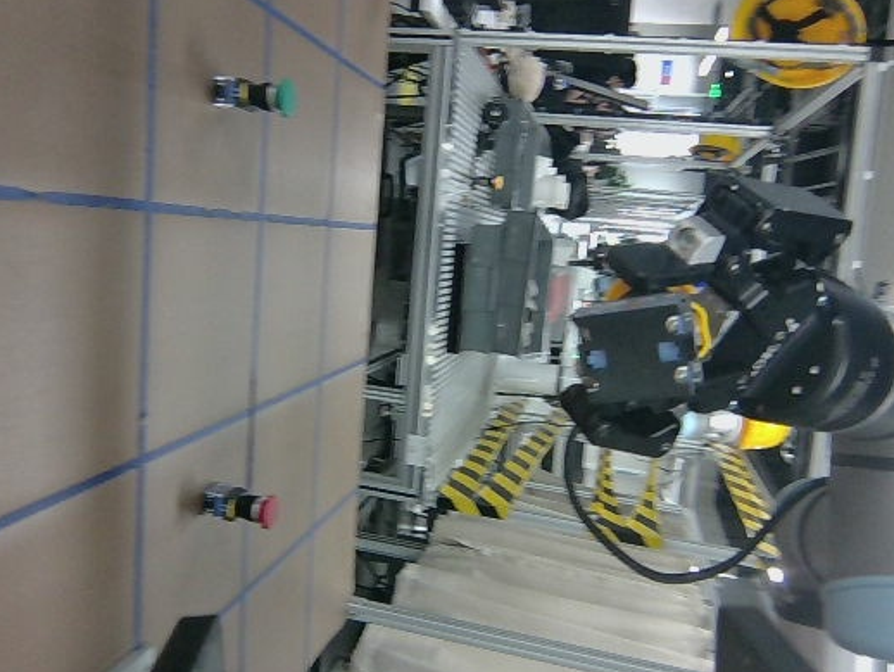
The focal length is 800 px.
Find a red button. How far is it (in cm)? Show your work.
Pixel: (237, 508)
Edges: (195, 495), (272, 513)
Span in the image = √((272 - 195)² + (513 - 495)²) = 79 px
Real span ≈ 9.2 cm
Depth = focal length · real span / span in the image = 800 · 9.2 / 79 = 93.2 cm
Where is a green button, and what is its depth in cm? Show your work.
Pixel: (254, 92)
Edges: (209, 92), (293, 98)
Span in the image = √((293 - 209)² + (98 - 92)²) = 84 px
Real span ≈ 8.7 cm
Depth = focal length · real span / span in the image = 800 · 8.7 / 84 = 82.9 cm
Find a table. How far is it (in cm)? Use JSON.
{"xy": [18, 353], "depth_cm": 59.2}
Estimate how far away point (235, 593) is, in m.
1.03
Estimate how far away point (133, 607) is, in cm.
79.4
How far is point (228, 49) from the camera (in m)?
0.84
